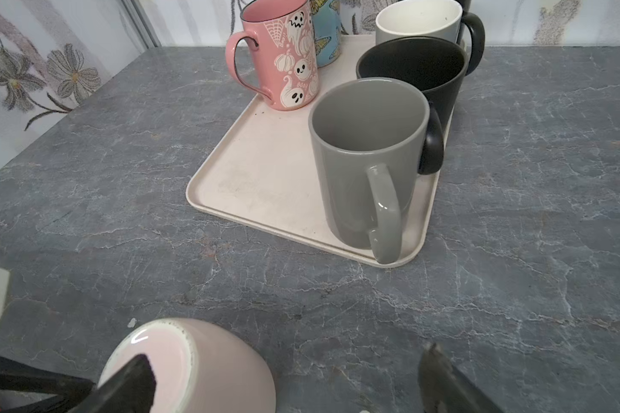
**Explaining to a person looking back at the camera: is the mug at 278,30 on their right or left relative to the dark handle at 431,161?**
Right.

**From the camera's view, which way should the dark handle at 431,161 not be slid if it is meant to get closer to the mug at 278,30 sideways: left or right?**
Right.

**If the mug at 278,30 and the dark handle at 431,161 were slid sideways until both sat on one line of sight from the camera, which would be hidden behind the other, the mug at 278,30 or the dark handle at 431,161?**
The mug.

